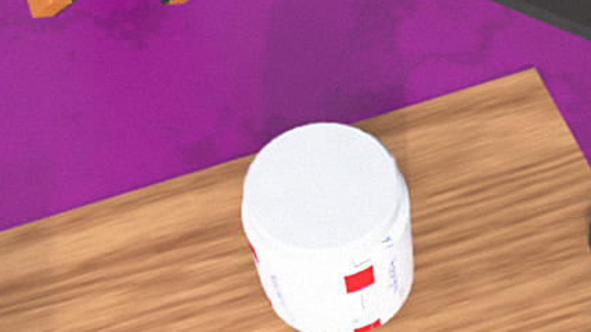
Which is further off, the spot at pixel <307, 115> or the jar at <330, 228>? -> the spot at pixel <307, 115>
How far off is the spot at pixel <417, 224> from whoever took this picture? -> 64.4 centimetres
Work out whether the spot at pixel <296, 118> or the spot at pixel <364, 318> is the more distant one. -> the spot at pixel <296, 118>
Depth to the spot at pixel <385, 165>, please. -> 55.3 centimetres
Range to the spot at pixel <325, 151>? -> 56.2 centimetres
